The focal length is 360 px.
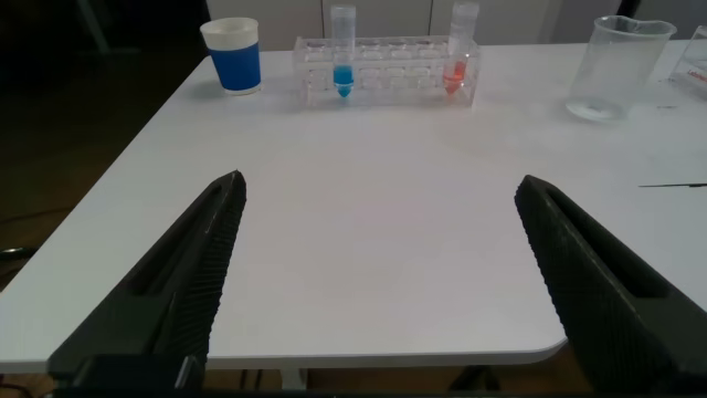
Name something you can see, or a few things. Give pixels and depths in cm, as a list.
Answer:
- blue tube (344, 50): 46.0 cm

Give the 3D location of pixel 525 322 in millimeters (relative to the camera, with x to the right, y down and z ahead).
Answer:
(122, 85, 243)

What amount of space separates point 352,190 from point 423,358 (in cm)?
17.3

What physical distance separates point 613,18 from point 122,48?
11.771 ft

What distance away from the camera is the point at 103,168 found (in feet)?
5.672

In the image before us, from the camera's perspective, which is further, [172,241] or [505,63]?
[505,63]

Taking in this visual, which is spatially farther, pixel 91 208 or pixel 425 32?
pixel 425 32

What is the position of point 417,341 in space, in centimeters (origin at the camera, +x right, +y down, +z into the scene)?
(4.6, 9.4, 23.5)

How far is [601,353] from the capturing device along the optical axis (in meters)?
0.075

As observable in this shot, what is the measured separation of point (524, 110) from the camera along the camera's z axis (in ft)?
1.556

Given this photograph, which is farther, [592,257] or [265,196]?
[265,196]

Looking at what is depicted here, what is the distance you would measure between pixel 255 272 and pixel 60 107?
8.876 feet

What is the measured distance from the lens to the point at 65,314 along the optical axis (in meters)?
0.257

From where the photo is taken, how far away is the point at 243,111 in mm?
489

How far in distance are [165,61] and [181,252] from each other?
319.5 centimetres

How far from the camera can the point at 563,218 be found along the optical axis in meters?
0.093

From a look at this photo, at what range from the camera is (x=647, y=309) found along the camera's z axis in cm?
6.8

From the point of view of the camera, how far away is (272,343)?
0.777 ft
